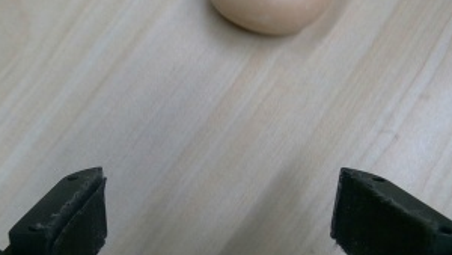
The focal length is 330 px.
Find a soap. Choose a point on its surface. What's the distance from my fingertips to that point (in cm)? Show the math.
Where the fingertips would meet: at (219, 189), depth ≈ 11.4 cm
Soap: at (274, 11), depth ≈ 12.6 cm
Ahead = object depth - fingertip depth = 12.6 - 11.4 = 1.2 cm
Right of the fingertips ≈ 2.3 cm
Down from the fingertips ≈ -6.8 cm
Straight-line distance = sqrt(ahead^2 + right^2 + down^2) = sqrt(1.2^2 + 2.3^2 + (-6.8)^2) = 7.3 cm
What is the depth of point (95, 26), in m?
0.147
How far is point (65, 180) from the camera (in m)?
0.088
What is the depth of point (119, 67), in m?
0.142
